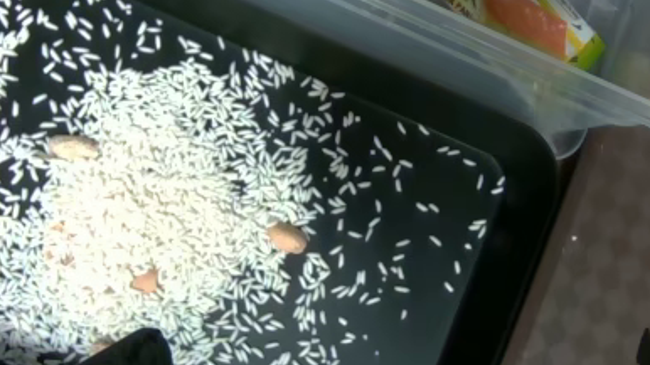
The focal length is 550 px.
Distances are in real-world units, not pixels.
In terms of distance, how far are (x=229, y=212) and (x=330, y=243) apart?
48 mm

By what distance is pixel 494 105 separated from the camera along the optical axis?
22.3 centimetres

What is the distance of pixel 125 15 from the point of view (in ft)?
0.857

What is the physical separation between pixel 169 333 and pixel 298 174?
0.091m

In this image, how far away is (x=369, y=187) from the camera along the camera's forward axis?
261 millimetres

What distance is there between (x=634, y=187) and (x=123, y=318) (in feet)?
0.832

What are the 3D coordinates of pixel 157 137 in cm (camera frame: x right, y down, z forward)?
(-7.5, -2.1, 26.0)

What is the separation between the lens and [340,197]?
10.27 inches

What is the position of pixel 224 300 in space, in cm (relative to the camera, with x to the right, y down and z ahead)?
(-4.4, 5.3, 25.8)

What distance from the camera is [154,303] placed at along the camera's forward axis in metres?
0.257

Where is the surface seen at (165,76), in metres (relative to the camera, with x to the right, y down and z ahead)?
(-0.072, -0.049, 0.261)

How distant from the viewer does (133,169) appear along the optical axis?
0.259m

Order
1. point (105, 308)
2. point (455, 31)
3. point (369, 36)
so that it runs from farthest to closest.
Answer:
point (105, 308)
point (369, 36)
point (455, 31)

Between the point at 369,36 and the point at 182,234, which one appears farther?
the point at 182,234

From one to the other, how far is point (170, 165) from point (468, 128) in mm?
138

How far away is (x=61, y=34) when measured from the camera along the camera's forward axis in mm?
261

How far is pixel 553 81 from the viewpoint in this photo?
0.165 m

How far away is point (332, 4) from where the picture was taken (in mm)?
181

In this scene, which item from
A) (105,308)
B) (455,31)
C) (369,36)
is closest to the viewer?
(455,31)

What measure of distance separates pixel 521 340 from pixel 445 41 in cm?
16.3

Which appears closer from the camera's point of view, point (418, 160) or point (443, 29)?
point (443, 29)

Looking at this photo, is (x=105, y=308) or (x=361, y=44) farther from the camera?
(x=105, y=308)

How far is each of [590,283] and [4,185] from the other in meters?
0.276
